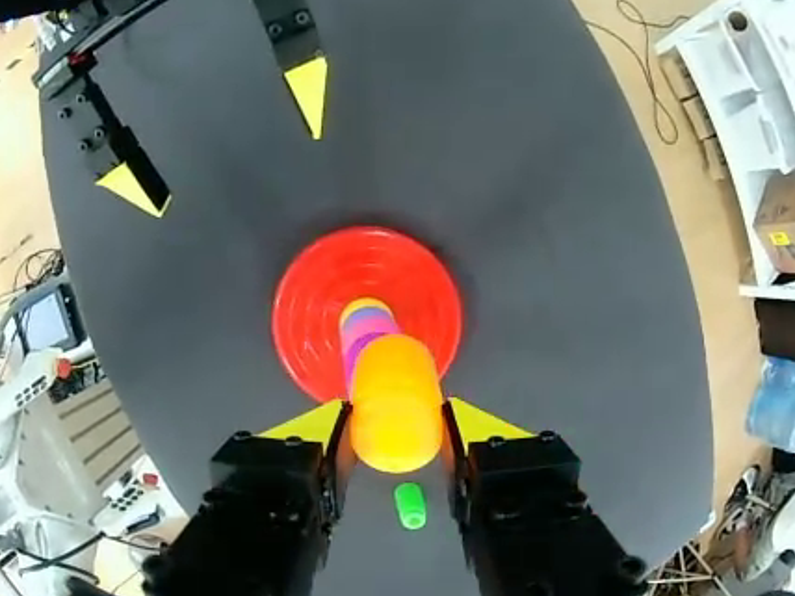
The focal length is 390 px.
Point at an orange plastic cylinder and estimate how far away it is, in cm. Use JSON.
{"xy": [394, 427], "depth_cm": 9.2}
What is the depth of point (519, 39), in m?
0.383
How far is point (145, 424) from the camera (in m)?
0.330
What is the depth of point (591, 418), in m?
0.398
